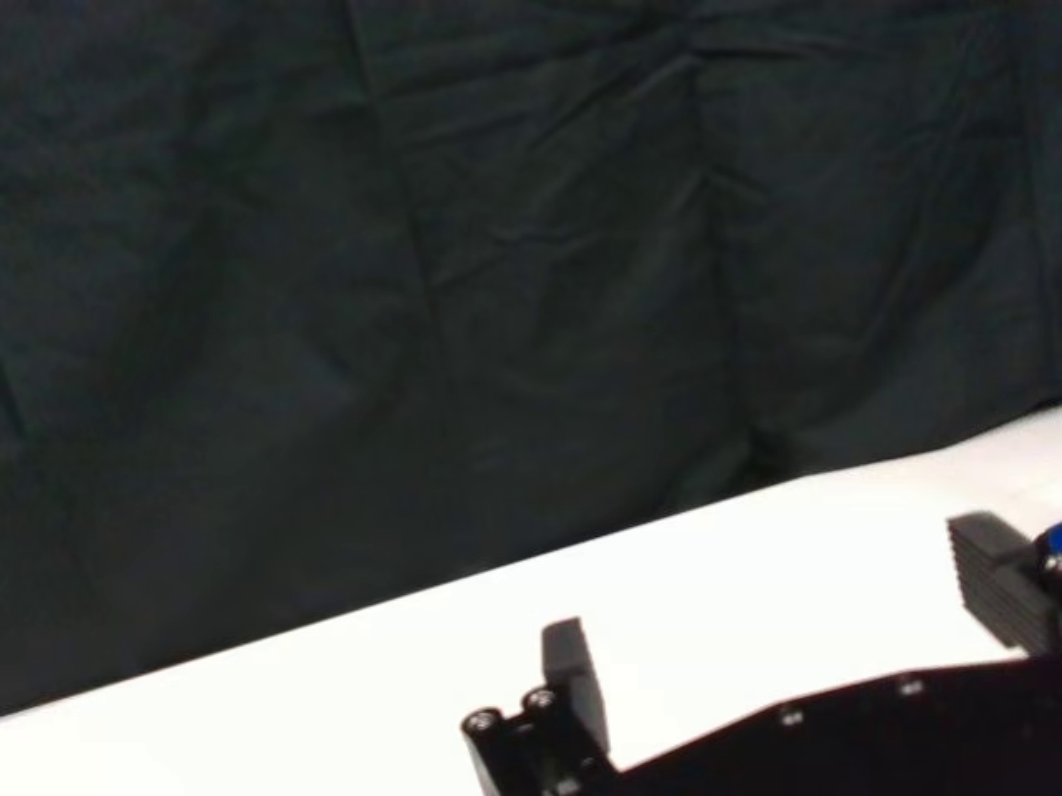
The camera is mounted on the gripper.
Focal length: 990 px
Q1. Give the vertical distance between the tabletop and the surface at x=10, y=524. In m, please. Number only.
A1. 0.104

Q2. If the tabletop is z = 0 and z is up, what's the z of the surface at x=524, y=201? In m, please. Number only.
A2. 0.198

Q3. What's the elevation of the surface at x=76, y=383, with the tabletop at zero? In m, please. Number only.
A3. 0.163

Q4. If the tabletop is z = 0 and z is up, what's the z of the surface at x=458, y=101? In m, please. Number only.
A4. 0.251

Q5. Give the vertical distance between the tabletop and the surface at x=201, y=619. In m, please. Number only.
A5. 0.024

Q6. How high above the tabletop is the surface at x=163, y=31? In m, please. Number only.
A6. 0.306

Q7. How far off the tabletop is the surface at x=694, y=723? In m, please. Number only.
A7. 0.000

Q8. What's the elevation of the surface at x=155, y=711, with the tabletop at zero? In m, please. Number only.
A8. 0.000

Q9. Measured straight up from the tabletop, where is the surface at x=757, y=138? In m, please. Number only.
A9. 0.200

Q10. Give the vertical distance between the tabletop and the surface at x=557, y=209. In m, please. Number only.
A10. 0.190

